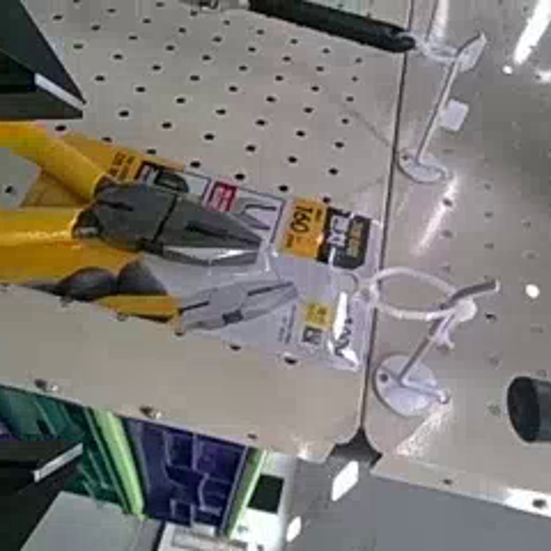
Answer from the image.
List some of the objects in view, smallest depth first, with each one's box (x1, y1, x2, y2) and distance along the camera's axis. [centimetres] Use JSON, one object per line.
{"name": "white display hook", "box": [365, 266, 500, 416], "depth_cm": 25.0}
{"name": "white display hook", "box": [397, 34, 487, 184], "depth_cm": 35.6}

